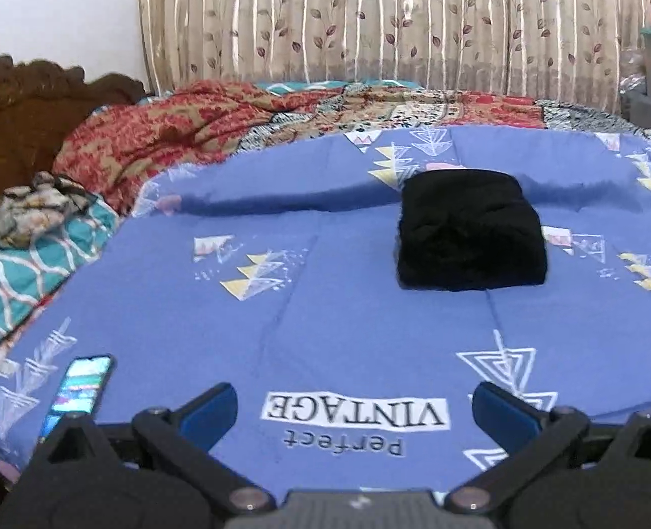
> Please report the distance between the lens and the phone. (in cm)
36.3 cm.
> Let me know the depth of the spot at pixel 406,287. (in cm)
46.9 cm.
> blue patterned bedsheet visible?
Yes.
